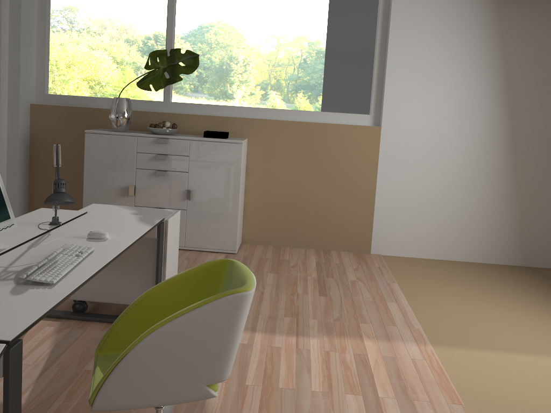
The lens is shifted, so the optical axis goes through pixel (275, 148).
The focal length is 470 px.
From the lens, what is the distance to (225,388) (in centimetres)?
240

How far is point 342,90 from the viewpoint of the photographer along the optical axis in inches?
190

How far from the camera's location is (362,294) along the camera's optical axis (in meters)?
3.75

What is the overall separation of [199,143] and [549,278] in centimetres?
352

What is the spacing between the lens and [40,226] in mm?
2619

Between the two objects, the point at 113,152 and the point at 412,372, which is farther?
the point at 113,152

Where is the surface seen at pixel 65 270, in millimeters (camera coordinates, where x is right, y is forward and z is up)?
(-861, 1945, -503)

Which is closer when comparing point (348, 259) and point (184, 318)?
point (184, 318)

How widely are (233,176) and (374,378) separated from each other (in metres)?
2.34

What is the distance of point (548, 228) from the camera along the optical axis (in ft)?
15.5

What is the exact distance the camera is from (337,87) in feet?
15.9

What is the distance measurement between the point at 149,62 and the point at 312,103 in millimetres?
1740

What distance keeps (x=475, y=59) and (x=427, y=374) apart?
3.12 metres

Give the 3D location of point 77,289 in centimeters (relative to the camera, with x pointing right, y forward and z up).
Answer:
(-76, 183, -55)

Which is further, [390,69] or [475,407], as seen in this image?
[390,69]

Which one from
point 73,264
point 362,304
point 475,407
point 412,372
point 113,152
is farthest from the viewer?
point 113,152

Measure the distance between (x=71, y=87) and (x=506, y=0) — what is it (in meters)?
4.46

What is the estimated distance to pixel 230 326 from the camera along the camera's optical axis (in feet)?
5.29

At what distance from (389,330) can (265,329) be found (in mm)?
831

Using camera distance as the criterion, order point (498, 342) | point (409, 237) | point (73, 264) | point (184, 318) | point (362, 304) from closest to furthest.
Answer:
1. point (184, 318)
2. point (73, 264)
3. point (498, 342)
4. point (362, 304)
5. point (409, 237)

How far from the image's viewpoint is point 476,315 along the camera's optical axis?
11.5 ft

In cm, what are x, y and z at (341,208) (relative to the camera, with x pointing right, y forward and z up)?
(67, 483, -62)

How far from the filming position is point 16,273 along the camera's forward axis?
192 centimetres
